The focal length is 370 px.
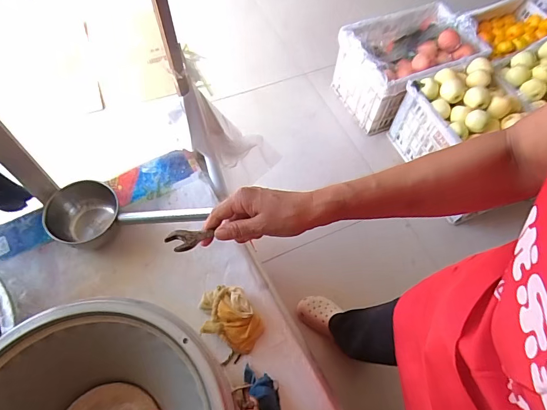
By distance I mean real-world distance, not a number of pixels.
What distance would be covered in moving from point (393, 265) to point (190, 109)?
82.3cm

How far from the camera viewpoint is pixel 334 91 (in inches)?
67.69

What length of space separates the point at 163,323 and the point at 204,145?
0.538 m

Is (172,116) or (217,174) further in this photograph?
(217,174)

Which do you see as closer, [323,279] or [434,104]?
[323,279]

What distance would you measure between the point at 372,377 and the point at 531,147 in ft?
3.354

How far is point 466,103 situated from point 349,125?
0.491 m

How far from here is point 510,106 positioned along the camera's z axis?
1.342m

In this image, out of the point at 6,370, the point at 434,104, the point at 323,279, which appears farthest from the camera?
the point at 434,104

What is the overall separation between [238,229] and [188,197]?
483mm

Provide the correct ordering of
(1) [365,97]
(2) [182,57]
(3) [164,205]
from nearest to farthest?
(2) [182,57] → (3) [164,205] → (1) [365,97]

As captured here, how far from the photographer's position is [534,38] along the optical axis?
1688 millimetres

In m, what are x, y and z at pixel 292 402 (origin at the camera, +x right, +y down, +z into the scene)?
(0.034, 0.364, 0.688)

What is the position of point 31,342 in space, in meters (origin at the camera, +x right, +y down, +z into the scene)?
(-0.211, 0.120, 0.326)

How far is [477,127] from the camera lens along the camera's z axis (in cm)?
130.8

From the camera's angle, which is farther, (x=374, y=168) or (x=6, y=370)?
(x=374, y=168)

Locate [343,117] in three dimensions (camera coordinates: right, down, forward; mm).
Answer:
(321, -401, 1708)

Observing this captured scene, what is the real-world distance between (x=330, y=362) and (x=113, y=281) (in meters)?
0.739

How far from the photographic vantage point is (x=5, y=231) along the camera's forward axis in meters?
0.828

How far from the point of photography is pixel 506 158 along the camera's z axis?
0.365 metres

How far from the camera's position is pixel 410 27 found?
1679 mm

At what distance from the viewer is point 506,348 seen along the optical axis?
264 millimetres

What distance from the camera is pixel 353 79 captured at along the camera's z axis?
155.5 cm
